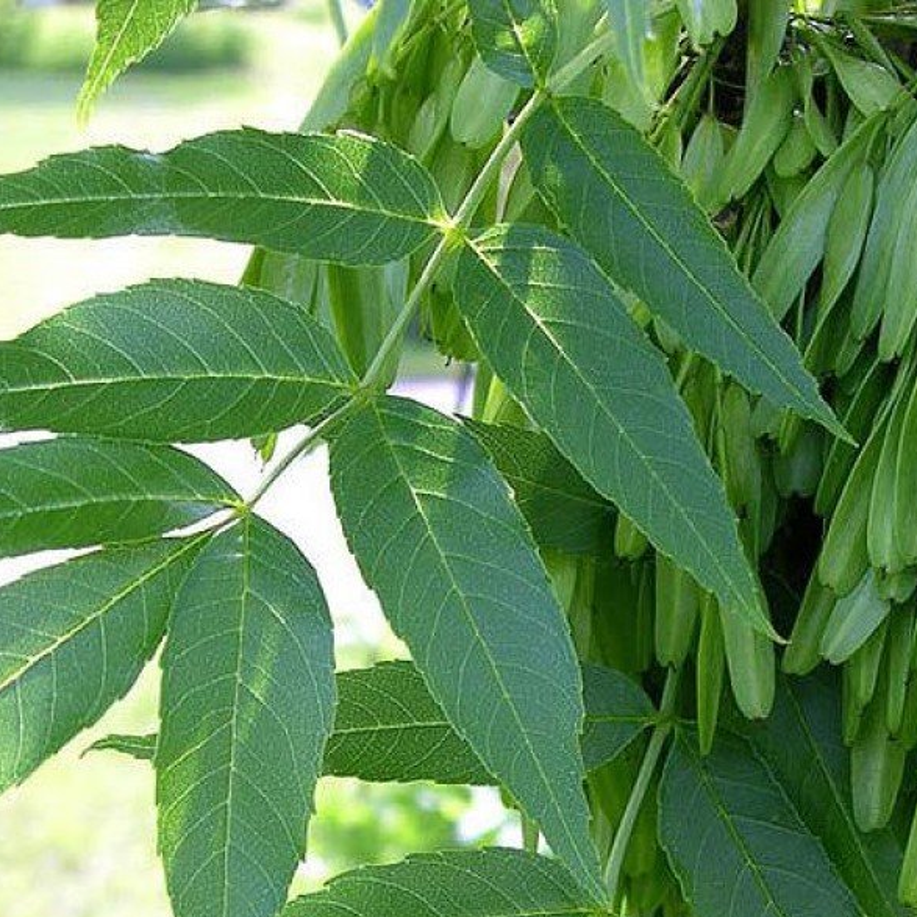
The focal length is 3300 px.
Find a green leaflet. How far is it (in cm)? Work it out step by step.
Pixel: (424, 738)
Endpoints: (91, 747), (649, 714)
Apparent size = sqrt((649 - 91)^2 + (747 - 714)^2) = 559 px
Physical size ≈ 7.4 cm
Depth = focal length * physical size / apparent size = 3300 * 7.4 / 559 = 43.7 cm
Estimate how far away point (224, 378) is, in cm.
39.4
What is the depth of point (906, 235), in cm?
40.5
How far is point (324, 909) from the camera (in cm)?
42.5
